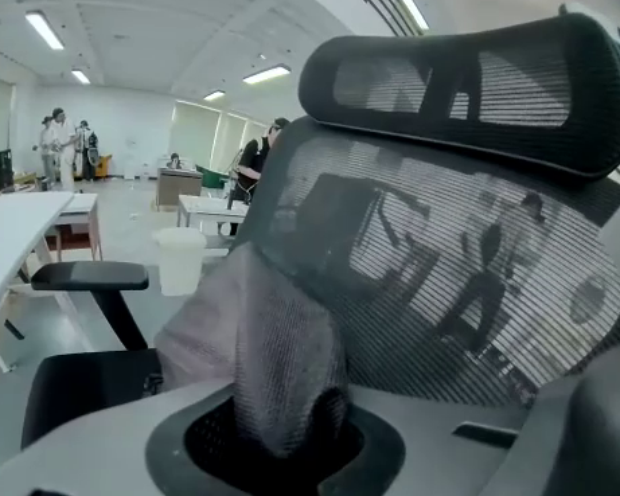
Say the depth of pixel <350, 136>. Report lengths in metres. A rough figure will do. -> 0.28
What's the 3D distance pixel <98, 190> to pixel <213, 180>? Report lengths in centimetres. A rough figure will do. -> 305
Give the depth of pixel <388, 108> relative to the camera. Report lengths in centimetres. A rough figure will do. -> 22
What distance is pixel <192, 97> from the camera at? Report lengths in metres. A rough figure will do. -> 4.32
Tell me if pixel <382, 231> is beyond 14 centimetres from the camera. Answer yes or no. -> Yes.
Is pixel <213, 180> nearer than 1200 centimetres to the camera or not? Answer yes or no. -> Yes.
